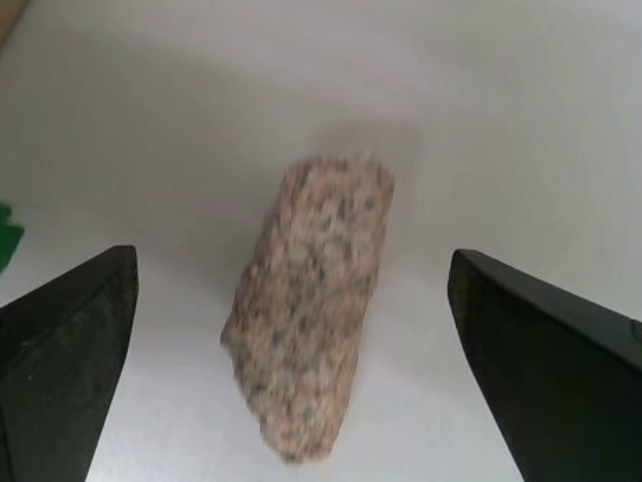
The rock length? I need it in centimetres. 6.3
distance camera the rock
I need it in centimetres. 10.9
